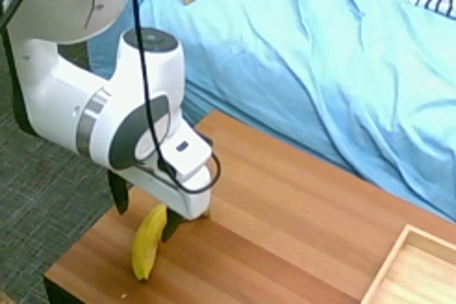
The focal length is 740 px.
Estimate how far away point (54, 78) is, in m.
0.87
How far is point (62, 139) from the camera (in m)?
0.89
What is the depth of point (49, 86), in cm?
86.1
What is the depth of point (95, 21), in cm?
67.0
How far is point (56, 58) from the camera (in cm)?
84.0
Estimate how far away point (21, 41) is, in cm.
78.1
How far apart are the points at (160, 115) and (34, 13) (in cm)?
21.5
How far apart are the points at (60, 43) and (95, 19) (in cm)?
7.2
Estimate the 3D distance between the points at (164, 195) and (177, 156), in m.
0.09
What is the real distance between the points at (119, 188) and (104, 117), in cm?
27.9
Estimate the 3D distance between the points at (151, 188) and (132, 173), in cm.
3.5
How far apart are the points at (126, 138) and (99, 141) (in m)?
0.04
